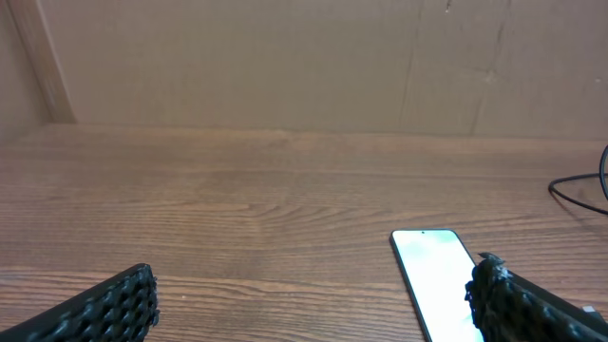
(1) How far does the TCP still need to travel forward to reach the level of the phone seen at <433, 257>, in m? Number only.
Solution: 0.177
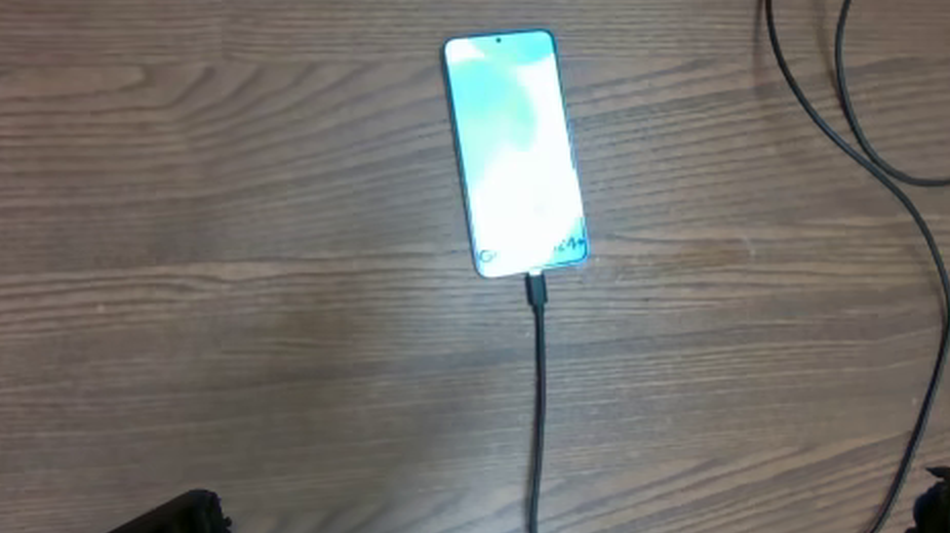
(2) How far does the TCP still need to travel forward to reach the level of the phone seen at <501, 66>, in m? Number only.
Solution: 0.388
